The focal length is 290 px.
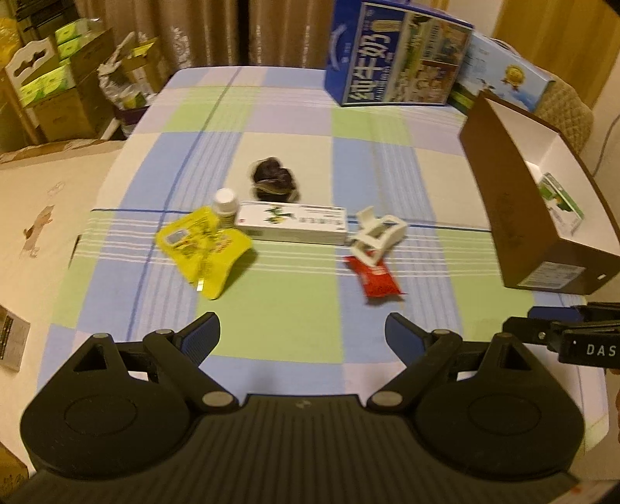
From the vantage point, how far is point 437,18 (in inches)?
14.34

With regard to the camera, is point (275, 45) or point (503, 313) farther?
point (275, 45)

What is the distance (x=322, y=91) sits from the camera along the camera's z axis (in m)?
0.538

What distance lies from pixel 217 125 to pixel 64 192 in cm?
68.7

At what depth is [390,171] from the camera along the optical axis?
41.9 cm

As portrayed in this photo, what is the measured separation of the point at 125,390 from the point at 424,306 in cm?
30.9

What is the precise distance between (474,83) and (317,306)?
0.608 meters

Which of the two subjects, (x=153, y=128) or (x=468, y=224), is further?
(x=153, y=128)

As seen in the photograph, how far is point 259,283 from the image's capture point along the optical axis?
0.305 metres

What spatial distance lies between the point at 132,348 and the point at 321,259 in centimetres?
25.9

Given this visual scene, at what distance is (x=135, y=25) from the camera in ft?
3.356

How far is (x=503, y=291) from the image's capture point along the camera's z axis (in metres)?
0.320

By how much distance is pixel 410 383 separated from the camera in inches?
2.59

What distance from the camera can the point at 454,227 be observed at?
0.373m

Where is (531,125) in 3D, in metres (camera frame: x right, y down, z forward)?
(0.476, -0.253, 0.423)

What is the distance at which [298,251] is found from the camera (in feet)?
1.087

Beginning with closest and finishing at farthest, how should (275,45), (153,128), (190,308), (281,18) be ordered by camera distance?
(190,308) → (153,128) → (281,18) → (275,45)

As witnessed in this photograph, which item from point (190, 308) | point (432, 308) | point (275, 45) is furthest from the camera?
point (275, 45)

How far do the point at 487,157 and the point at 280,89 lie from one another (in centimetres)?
41.5

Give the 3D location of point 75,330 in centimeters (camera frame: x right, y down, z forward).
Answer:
(-25.8, 9.5, 24.3)

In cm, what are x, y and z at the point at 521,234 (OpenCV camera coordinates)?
(28.3, -1.6, 29.8)

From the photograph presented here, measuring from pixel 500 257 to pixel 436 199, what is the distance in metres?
0.130

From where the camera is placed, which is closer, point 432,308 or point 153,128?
point 432,308
